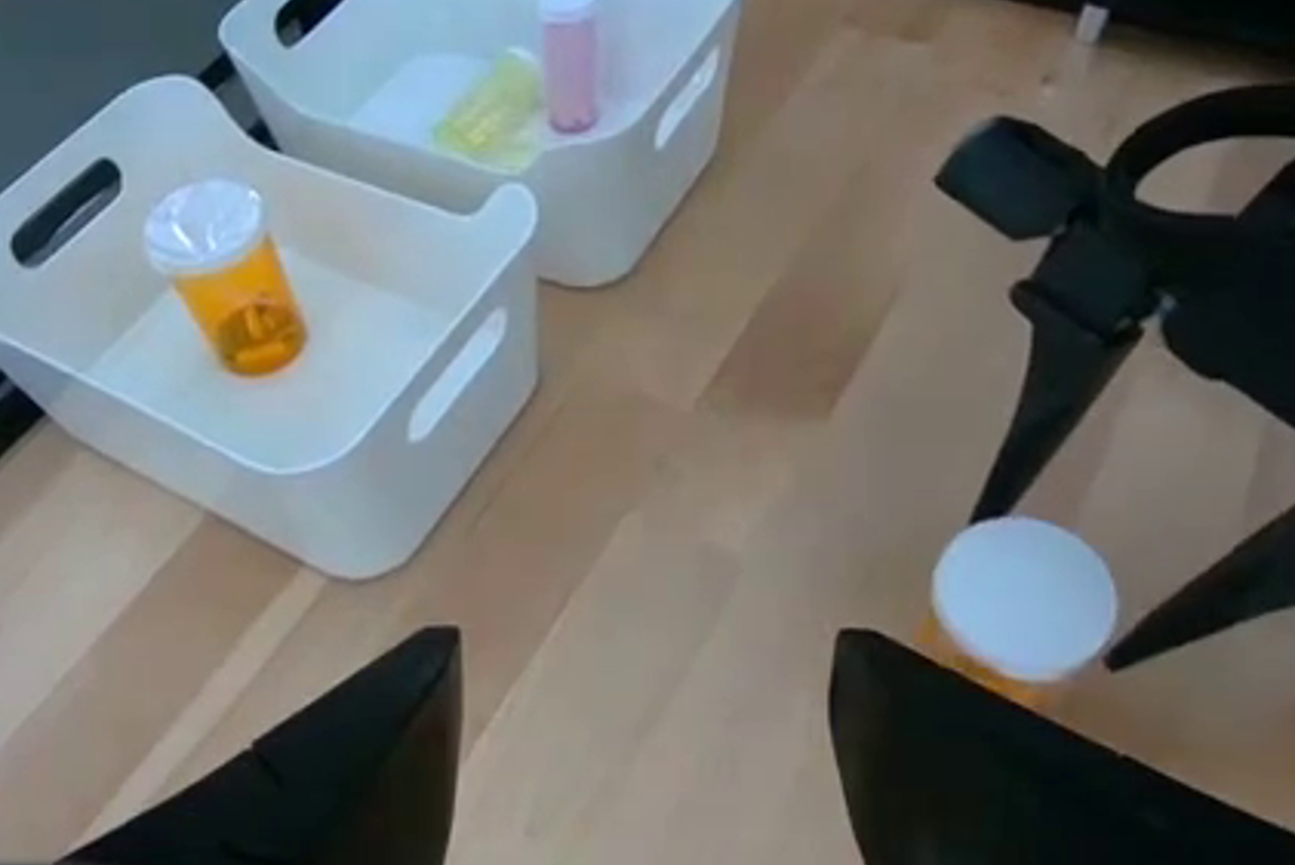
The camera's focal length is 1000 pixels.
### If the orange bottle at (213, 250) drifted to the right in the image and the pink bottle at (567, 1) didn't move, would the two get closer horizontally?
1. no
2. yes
2

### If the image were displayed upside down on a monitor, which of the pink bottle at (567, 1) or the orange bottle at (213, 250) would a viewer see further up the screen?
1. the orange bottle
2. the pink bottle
1

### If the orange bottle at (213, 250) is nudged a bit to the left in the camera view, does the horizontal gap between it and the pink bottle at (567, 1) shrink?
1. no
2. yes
1

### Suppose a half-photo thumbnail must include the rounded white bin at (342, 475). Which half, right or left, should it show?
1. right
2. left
2

